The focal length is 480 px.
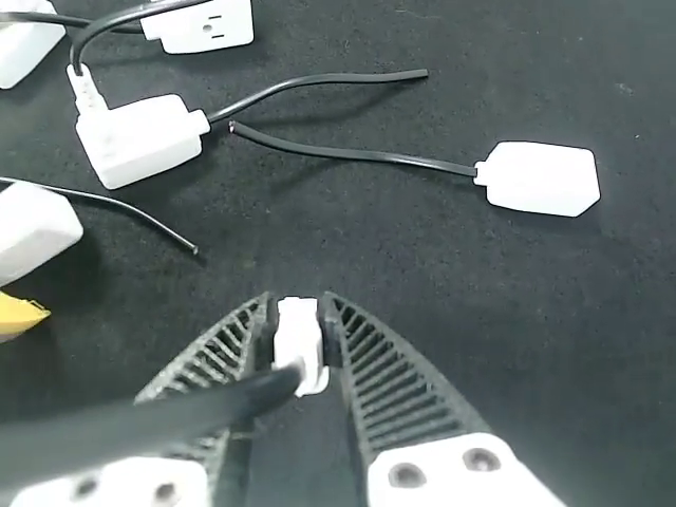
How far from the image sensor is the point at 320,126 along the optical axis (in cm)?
25.0

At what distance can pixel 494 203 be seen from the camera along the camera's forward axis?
235mm

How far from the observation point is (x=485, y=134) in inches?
10.05

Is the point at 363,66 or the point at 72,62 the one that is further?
the point at 363,66

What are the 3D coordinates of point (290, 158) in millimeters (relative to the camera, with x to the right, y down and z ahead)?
(-21, -44, 241)

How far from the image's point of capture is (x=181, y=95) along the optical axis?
9.91 inches

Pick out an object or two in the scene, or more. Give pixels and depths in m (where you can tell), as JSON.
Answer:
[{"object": "small white plug", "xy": [296, 343], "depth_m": 0.120}, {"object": "chunky white corded block", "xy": [137, 137], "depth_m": 0.216}, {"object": "flat white tab-shaped plug", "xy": [538, 179], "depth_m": 0.222}, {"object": "thick black cable", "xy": [127, 424]}]

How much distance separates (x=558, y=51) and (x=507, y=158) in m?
0.106

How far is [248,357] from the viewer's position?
0.107 metres

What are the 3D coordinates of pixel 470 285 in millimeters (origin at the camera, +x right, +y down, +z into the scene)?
(63, 18, 220)

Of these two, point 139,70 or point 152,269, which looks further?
point 139,70

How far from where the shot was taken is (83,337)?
19.9 cm

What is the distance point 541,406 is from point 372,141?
14.6 centimetres

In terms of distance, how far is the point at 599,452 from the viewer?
0.195 metres

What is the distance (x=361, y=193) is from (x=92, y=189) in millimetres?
127

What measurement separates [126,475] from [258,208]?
16.3cm

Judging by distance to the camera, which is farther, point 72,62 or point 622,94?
point 622,94

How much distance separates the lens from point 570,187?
22.1cm
